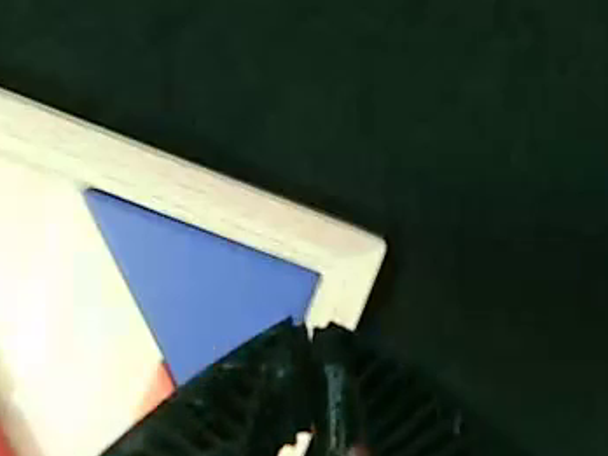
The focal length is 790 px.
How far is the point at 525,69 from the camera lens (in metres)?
0.158

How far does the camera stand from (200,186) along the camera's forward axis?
0.161 metres

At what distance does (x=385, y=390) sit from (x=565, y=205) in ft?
0.233

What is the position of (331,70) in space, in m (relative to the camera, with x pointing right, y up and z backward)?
(0.005, 0.031, -0.159)

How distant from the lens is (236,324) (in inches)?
6.50

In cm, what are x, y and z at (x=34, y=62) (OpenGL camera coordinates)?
(-5.2, 3.2, -15.9)

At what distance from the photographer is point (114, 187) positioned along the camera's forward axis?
16.1cm

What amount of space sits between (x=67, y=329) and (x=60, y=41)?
0.188ft

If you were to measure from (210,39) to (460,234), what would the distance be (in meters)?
0.063

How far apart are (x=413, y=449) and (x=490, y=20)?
0.308 feet

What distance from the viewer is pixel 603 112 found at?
15.9 centimetres

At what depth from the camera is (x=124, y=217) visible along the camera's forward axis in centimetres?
16.3

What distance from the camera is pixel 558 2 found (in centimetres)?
15.7

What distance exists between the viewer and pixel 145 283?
16.5 cm

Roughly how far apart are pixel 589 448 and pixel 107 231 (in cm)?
11.1

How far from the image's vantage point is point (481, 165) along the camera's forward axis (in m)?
0.160

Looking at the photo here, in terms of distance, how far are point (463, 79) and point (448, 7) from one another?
14 millimetres

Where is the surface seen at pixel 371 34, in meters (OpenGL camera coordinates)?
(0.013, 0.039, -0.158)
